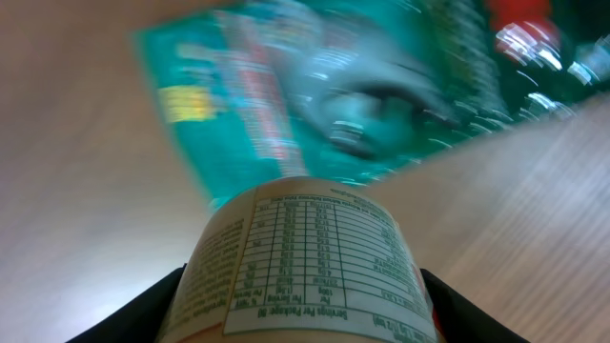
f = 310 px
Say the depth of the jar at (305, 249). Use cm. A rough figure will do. I'd say 7 cm.
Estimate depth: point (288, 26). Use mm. 189 mm from the camera.
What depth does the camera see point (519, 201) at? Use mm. 213 mm or so.
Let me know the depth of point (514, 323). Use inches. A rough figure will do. Somewhere near 9 in.
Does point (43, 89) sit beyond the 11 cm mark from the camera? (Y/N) Y
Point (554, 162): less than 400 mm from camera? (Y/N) Y
